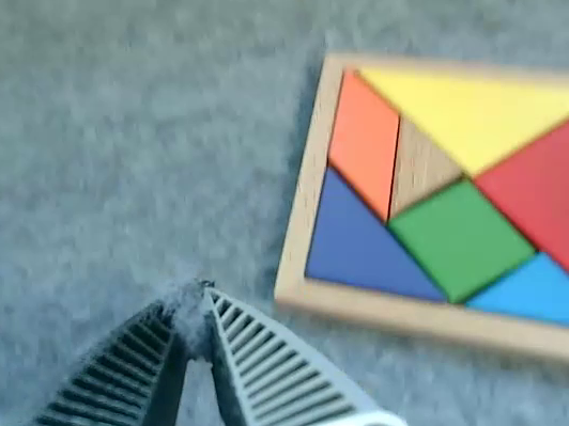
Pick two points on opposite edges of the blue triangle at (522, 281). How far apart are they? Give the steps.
Physical span ≈ 1.9 cm
Endpoints: (517, 315), (526, 261)
Span in the image = √((526 − 517)² + (315 − 261)²) = 55 px
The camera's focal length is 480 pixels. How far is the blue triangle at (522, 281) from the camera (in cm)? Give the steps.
Distance = focal length × physical span ÷ span in the image = 480 × 1.9 ÷ 55 = 16.6 cm
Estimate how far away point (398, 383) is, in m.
0.16
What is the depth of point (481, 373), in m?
0.16
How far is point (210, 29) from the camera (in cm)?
24.8
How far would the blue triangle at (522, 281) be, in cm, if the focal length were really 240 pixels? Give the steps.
Distance = focal length × physical span ÷ span in the image = 240 × 1.9 ÷ 55 = 8.3 cm
